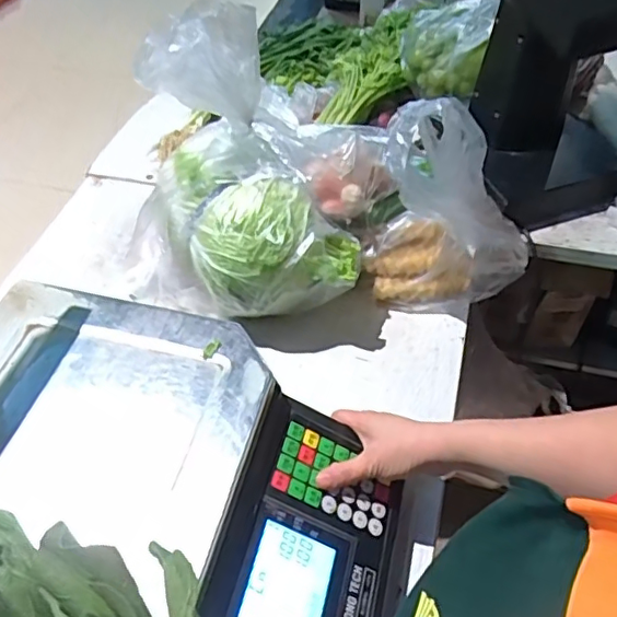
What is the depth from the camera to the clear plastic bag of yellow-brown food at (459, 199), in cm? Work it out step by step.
Edge pixels: (415, 101), (493, 295)
Actual span parallel to the image plane ~ 24.7 cm
Span in pixels = sqrt((493 - 415)**2 + (295 - 101)**2) = 209 px
Focal length ~ 620 px
Distance = focal length * actual span / span in pixels = 620 * 24.7 / 209 = 73.3 cm
